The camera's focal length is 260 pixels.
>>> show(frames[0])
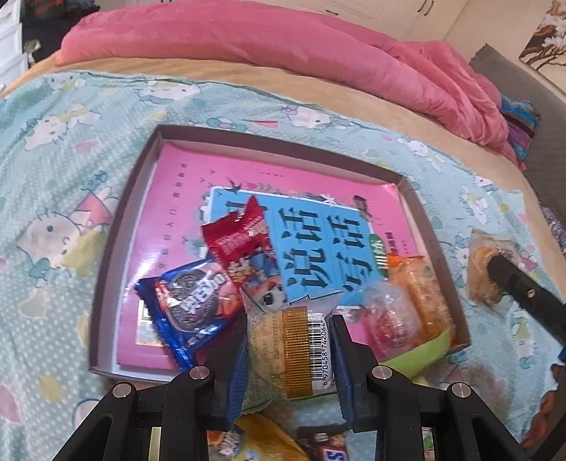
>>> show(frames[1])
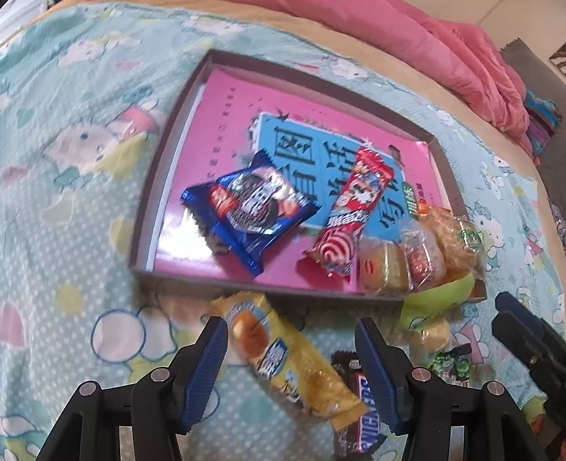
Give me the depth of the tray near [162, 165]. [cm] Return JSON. {"value_cm": 15.6}
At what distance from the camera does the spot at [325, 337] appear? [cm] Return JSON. {"value_cm": 16.6}
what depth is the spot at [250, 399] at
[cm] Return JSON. {"value_cm": 13.2}
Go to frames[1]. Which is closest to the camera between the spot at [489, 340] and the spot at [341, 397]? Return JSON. {"value": "spot at [341, 397]"}
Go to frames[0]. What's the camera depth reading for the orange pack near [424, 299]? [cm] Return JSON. {"value_cm": 20.5}
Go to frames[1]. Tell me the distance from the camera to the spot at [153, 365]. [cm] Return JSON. {"value_cm": 11.9}
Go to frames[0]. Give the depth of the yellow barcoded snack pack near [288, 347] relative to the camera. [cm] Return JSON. {"value_cm": 9.3}
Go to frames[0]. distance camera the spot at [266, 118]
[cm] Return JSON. {"value_cm": 35.4}
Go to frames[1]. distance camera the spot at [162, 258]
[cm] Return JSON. {"value_cm": 14.5}
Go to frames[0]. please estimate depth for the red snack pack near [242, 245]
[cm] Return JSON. {"value_cm": 12.5}
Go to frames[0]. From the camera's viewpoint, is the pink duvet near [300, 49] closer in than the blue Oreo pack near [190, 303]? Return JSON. {"value": false}
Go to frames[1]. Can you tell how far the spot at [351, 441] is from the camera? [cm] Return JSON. {"value_cm": 12.7}
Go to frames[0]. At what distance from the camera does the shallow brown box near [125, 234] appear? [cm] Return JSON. {"value_cm": 17.5}
